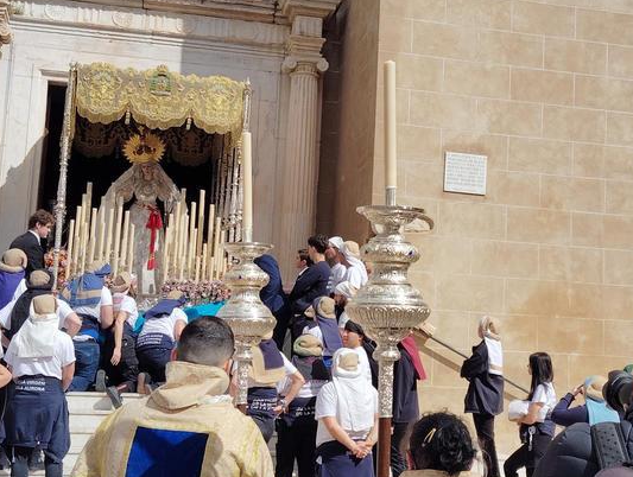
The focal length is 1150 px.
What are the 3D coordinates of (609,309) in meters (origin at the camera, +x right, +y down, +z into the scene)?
(3.71, 0.90, 14.26)

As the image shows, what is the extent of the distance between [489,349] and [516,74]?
202 inches

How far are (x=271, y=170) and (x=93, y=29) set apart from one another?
3.02 metres

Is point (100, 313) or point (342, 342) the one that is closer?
point (342, 342)

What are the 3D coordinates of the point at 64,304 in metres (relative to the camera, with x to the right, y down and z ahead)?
(-2.20, 0.58, 10.44)

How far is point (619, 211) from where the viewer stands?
1446 centimetres

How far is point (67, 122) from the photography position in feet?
48.2

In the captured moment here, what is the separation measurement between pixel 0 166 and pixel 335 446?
8.53m

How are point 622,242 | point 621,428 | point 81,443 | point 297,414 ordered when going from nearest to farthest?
1. point 621,428
2. point 297,414
3. point 81,443
4. point 622,242

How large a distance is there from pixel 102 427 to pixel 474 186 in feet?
32.8

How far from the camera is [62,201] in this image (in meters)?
14.4

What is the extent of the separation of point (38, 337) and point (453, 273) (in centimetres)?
615

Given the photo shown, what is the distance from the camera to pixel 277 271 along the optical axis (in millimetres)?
11341

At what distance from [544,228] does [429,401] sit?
2.66 meters

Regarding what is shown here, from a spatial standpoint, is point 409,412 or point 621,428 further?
point 409,412

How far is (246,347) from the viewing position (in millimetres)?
6180

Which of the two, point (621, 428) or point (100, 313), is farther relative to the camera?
point (100, 313)

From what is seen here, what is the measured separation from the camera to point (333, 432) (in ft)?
26.7

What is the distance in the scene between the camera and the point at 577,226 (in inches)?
565

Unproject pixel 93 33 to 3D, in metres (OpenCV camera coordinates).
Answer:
(-2.97, -2.75, 15.76)

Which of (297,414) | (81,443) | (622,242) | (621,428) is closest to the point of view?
(621,428)

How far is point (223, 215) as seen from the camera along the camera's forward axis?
15.1 m

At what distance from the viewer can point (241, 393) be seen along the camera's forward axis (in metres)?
6.06
